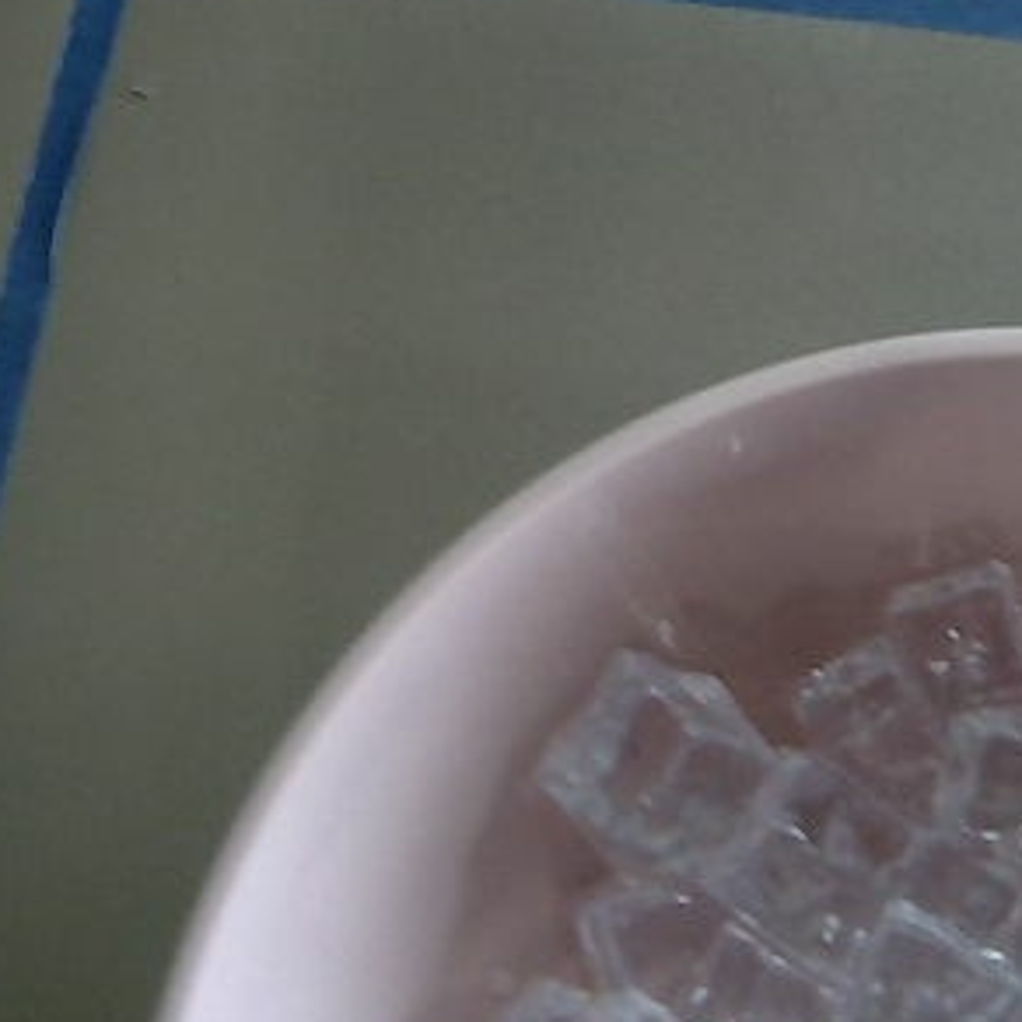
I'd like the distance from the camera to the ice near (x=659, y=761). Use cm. The ice near (x=659, y=761) sits 23.7 cm from the camera.
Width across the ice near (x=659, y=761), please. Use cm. In reality, the ice near (x=659, y=761) is 2.8 cm wide.
